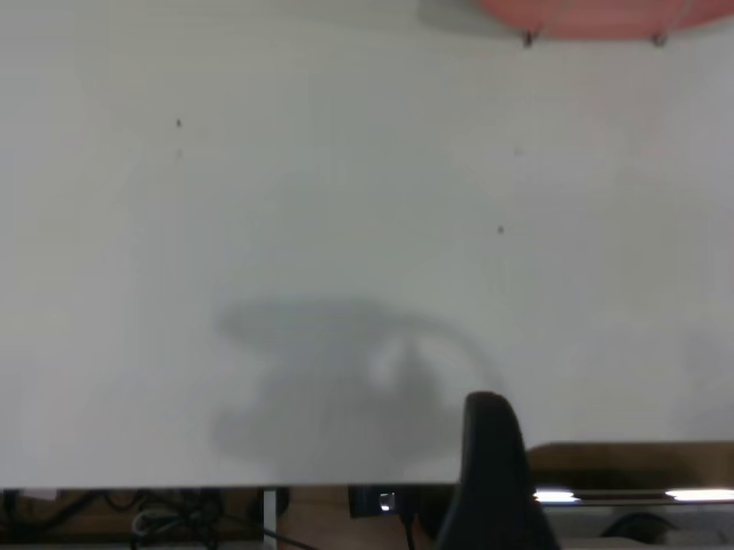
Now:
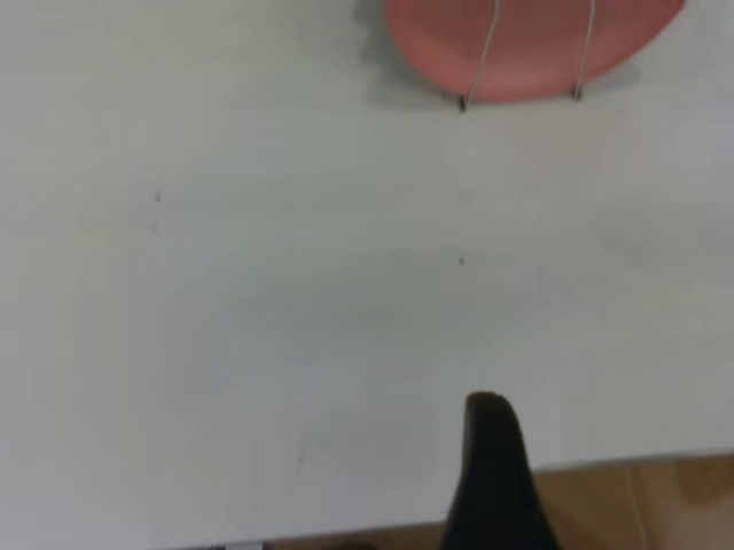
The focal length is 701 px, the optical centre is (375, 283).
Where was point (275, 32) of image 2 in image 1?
out of view
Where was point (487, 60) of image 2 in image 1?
out of view
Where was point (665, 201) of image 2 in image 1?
out of view
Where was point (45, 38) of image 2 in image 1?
out of view
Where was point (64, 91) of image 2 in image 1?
out of view
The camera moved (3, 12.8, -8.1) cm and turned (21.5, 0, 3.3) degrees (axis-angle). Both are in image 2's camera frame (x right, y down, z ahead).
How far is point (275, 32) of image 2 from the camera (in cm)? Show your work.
Match in image 1: out of view, so can't triangulate
Depth by eye ≈ 47.5 cm
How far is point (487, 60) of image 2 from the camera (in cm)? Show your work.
Match in image 1: out of view, so can't triangulate
Depth by eye ≈ 44.0 cm
